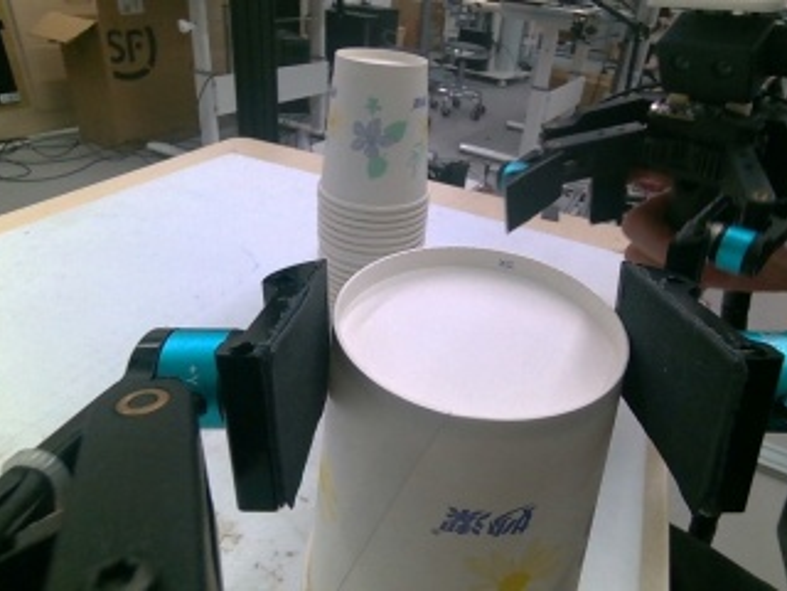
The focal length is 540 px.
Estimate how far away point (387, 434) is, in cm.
7.6
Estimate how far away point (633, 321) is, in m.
0.093
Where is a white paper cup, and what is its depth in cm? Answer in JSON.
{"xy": [480, 355], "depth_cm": 8.2}
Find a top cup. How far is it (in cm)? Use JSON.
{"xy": [377, 146], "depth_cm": 30.1}
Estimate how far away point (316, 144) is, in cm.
254.9
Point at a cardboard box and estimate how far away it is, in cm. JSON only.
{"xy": [126, 45], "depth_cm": 216.1}
